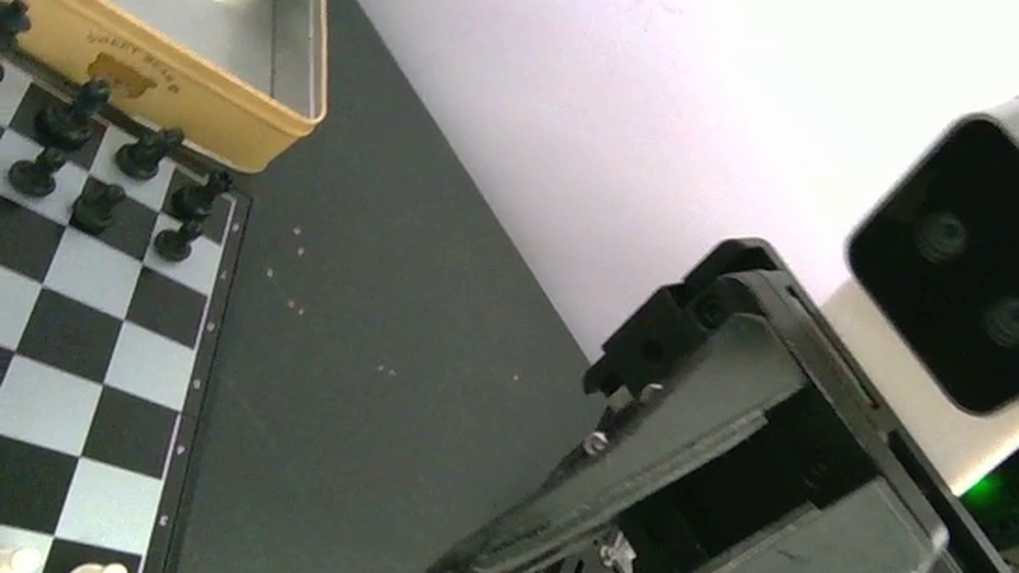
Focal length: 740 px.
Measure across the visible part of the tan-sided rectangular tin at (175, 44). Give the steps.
True size ≈ 15.4 cm
Edges: (21, 44), (325, 44)
Size in pixels = 325 − 21 = 304 px
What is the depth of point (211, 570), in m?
0.319
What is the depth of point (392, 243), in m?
0.507
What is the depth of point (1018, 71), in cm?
53.0
